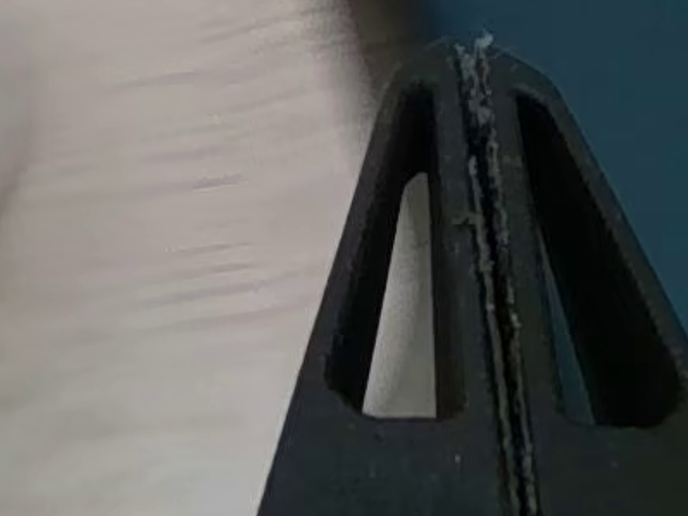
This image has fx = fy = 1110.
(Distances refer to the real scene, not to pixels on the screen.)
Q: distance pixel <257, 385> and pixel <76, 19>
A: I'd say 25.4 cm.
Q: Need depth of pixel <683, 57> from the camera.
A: It's 95.8 cm away.
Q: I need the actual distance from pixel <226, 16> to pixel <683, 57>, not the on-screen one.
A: 49.9 cm or so.
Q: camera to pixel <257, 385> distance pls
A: Close to 50.2 cm.
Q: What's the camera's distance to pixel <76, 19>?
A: Roughly 62.5 cm from the viewpoint.
